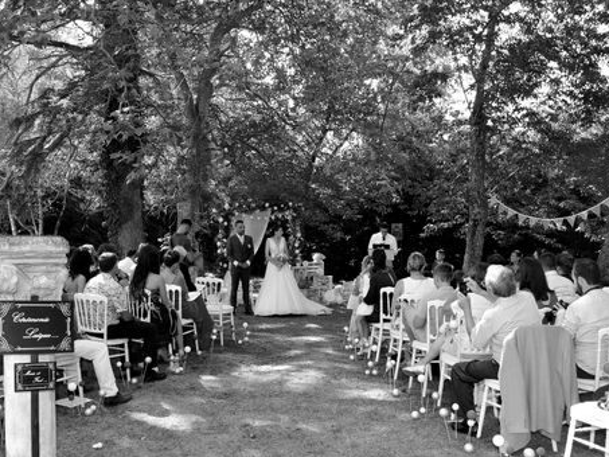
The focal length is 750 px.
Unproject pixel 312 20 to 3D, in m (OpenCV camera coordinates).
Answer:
(0.11, -2.97, 10.79)

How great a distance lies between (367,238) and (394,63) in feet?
18.6

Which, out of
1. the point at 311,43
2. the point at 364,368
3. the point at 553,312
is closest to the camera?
the point at 553,312

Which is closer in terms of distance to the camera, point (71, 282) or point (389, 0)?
point (71, 282)

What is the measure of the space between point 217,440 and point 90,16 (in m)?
5.38

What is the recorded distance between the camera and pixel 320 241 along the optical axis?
1826cm

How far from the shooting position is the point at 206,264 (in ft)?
60.4

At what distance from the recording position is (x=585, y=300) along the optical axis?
17.5 ft

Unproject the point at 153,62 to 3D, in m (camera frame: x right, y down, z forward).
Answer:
(-2.04, -2.24, 10.14)

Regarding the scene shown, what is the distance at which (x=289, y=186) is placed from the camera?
13744mm

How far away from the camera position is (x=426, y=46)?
1231cm

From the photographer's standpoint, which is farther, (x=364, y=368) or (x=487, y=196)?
(x=487, y=196)

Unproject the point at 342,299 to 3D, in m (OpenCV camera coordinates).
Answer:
(0.69, 1.30, 13.79)

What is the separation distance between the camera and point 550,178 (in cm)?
1382

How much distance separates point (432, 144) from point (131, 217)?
6.90 metres

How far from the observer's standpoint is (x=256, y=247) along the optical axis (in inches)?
606

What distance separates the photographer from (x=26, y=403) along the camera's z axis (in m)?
3.72

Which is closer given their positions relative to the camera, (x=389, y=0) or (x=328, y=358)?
(x=328, y=358)

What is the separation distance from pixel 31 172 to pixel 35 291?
31.8ft

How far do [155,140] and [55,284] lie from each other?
25.8 feet

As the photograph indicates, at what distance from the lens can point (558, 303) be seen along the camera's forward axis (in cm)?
733

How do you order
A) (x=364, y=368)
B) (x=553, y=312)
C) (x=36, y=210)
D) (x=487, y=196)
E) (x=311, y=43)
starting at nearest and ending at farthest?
(x=553, y=312) → (x=364, y=368) → (x=311, y=43) → (x=487, y=196) → (x=36, y=210)

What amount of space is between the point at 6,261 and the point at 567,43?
10.3 m
